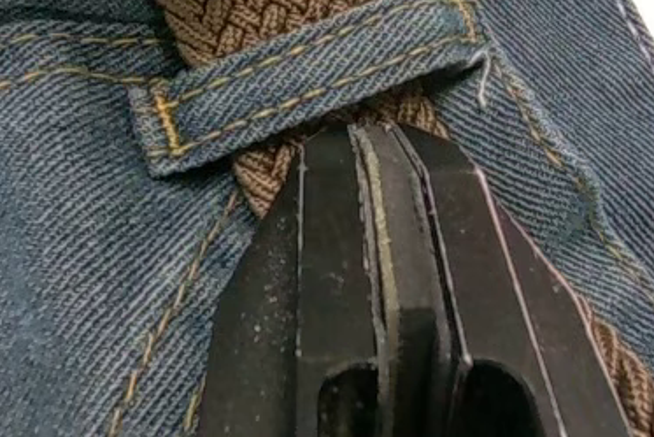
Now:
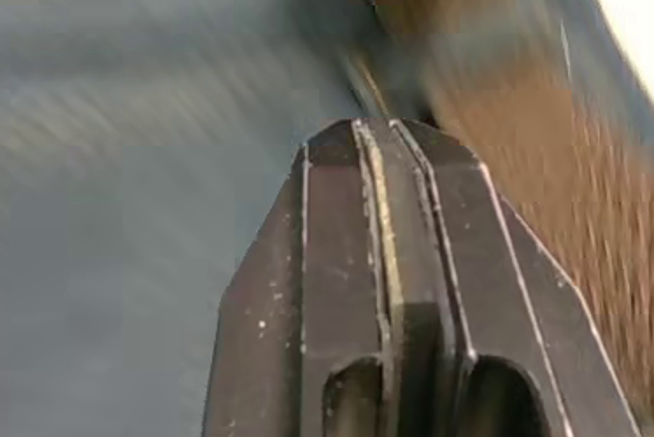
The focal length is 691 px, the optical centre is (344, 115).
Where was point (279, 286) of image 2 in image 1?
on the gripper
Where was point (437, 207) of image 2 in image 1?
moved
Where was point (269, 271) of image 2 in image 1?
on the gripper
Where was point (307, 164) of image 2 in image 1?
on the gripper
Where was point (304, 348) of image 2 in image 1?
on the gripper
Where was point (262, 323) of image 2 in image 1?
on the gripper
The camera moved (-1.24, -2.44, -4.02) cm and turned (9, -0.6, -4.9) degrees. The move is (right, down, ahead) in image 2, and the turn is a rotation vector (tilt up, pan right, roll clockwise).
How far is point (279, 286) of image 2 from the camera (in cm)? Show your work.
Match in image 1: it moves with the camera, so can't triangulate
Estimated depth ≈ 6.3 cm
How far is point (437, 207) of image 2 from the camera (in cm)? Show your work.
Match in image 1: it moved, so can't triangulate
Estimated depth ≈ 6.9 cm
